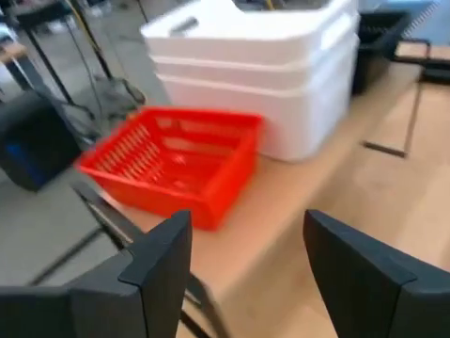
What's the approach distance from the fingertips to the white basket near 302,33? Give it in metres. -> 0.152
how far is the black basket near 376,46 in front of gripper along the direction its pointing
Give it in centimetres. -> 25.8
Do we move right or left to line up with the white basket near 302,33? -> right
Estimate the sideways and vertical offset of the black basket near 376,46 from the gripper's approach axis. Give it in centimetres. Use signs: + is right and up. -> 16.0, 7.2
